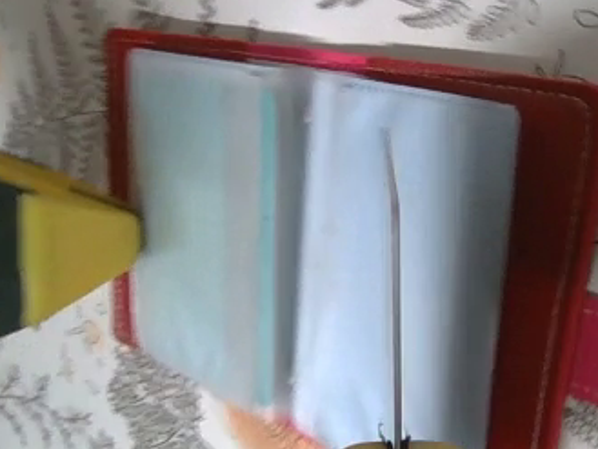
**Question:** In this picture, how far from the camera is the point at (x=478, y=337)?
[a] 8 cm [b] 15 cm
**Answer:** b

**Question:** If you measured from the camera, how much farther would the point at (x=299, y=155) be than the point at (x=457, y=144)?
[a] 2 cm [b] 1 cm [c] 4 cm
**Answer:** c

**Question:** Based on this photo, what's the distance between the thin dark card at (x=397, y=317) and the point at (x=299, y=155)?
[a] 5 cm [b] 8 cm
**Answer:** a

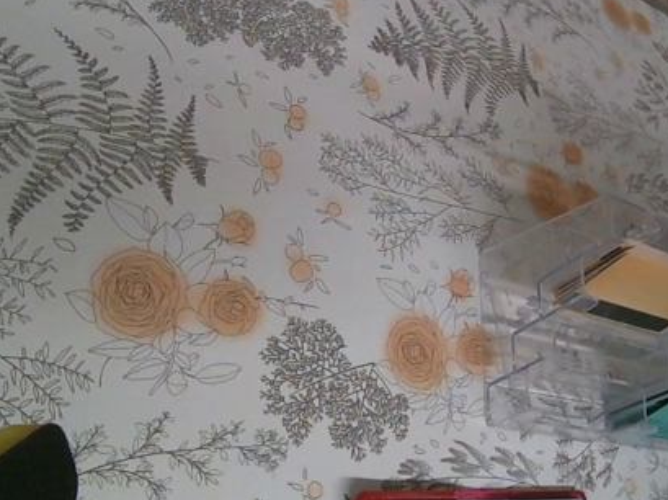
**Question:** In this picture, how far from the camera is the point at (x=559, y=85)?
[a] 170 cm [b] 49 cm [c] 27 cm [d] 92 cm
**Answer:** b

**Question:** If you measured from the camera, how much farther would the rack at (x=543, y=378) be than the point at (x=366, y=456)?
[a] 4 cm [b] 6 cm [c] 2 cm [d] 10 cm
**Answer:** b

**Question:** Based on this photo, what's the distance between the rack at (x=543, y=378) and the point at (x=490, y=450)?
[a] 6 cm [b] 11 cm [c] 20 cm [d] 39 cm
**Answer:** a

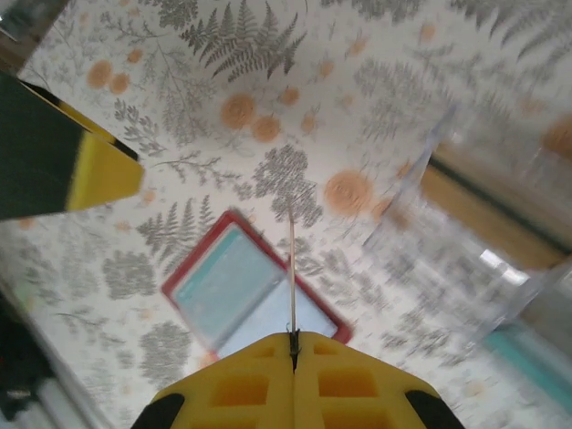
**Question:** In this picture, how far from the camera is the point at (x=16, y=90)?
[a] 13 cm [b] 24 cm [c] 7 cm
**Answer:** a

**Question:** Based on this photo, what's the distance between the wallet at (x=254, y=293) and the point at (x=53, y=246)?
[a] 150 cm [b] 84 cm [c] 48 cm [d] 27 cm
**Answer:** d

